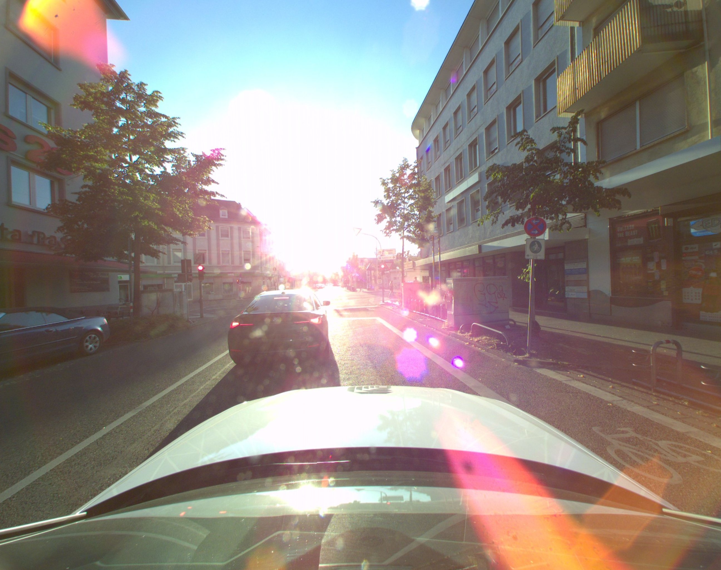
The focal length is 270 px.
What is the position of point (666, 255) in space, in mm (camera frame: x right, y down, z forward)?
(8014, -730, 7186)

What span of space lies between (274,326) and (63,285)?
12452 millimetres

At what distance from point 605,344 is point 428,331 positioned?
13.9 feet

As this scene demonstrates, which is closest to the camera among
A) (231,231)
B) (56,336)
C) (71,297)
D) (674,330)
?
(56,336)

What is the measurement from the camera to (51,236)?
10.6m

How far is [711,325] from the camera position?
21.0ft

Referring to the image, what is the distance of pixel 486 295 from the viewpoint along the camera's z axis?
29.6 feet

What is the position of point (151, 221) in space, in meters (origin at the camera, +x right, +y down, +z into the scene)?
(-7.56, -2.17, 9.51)

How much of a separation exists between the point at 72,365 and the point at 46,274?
297 inches

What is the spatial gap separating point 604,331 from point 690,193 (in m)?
3.90

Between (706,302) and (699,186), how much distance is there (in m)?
2.79

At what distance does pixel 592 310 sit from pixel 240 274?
38.4m

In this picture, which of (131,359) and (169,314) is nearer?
(131,359)

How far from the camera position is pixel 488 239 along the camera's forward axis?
15132mm

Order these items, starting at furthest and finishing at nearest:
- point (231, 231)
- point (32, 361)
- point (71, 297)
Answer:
point (231, 231) → point (71, 297) → point (32, 361)

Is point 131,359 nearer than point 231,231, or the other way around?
point 131,359

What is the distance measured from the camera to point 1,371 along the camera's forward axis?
513cm

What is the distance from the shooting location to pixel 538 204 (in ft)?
19.5

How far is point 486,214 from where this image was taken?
6.95 metres

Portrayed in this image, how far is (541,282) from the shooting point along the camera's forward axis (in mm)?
13425

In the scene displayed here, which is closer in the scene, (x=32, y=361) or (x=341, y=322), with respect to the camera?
(x=32, y=361)

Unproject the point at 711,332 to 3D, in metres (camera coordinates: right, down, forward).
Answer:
(8.20, 1.14, 6.38)

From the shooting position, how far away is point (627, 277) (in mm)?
8227
